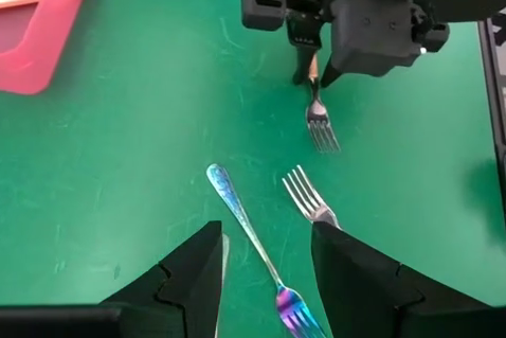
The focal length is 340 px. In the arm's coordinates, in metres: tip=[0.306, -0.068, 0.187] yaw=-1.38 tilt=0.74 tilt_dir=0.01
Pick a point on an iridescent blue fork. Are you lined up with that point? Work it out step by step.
Iridescent blue fork: at (258, 252)
Going straight down, the gripper lands at: (213, 285)
Offset right in the image ≈ 0.039 m
Offset up in the image ≈ 0.027 m
Image right, in the arm's axes = (cos(yaw), sin(yaw)) = (cos(-1.38), sin(-1.38)) = (0.190, -0.982)
Image up, in the arm's axes = (-sin(yaw), cos(yaw)) = (0.982, 0.190)
Move = offset right × image right + offset up × image up = 0.039 × (0.190, -0.982) + 0.027 × (0.982, 0.190) = (0.034, -0.033) m
New position = tip + move = (0.306, -0.068) + (0.034, -0.033) = (0.340, -0.101) m
Distance to move = √(0.034² + (-0.033)²) = 0.047 m
Lined up (within 0.02 m)? 0.047 ≥ 0.02, so no
